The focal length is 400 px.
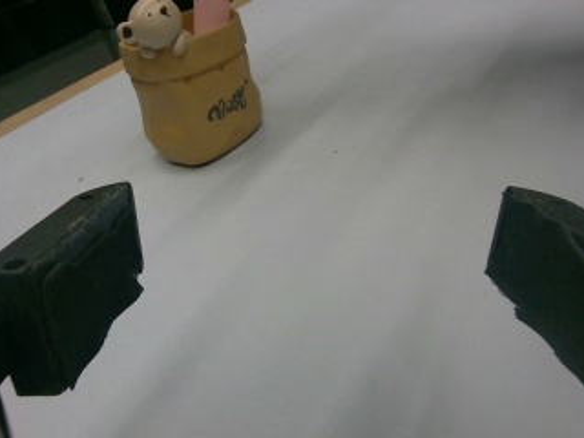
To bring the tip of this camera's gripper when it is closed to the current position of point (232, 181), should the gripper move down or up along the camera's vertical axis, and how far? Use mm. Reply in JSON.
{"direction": "up", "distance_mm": 25}

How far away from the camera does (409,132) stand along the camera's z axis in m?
0.258

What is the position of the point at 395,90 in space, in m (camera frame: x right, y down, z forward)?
(0.079, -0.098, 0.303)

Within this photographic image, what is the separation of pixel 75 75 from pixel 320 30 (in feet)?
5.283

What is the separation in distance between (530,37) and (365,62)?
0.453 ft

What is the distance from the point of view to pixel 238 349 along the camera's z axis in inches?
6.39

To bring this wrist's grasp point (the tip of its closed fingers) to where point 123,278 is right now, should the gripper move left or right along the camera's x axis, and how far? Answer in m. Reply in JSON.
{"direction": "left", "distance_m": 0.045}

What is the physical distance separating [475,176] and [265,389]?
157 mm

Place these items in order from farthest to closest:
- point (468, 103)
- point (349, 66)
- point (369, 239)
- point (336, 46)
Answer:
point (336, 46) > point (349, 66) > point (468, 103) > point (369, 239)

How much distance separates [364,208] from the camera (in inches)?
8.33

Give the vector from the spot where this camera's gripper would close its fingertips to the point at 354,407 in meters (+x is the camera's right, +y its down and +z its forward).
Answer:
(0.014, 0.064, 0.027)

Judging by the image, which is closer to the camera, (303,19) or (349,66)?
(349,66)

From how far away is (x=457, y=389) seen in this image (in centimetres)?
13.8

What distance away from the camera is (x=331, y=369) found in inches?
5.90

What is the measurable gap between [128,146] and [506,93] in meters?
0.278

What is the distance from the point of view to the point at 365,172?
234mm

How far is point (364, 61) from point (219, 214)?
0.213 meters

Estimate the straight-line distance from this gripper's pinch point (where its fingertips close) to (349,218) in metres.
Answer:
0.099

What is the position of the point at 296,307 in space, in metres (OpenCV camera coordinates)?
(0.002, 0.039, 0.173)

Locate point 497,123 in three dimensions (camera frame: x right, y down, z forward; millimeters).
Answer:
(129, -60, 250)

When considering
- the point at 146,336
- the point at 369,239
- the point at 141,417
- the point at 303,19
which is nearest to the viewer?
the point at 141,417

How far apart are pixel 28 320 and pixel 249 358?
10.6 cm

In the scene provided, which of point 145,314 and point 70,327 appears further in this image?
point 145,314

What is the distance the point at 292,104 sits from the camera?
311 millimetres

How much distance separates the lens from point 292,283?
0.599ft

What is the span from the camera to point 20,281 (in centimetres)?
6.1

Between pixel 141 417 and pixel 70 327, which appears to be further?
pixel 141 417
